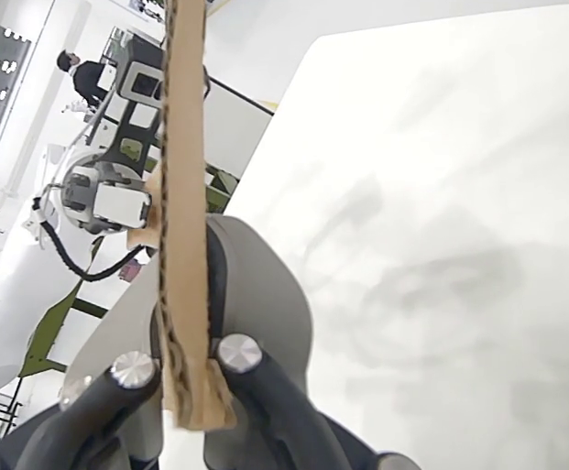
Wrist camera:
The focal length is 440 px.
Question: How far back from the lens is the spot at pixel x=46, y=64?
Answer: about 5403 millimeters

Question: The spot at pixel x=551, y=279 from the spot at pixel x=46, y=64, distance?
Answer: about 6575 millimeters

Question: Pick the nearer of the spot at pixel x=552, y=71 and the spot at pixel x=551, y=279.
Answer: the spot at pixel x=551, y=279

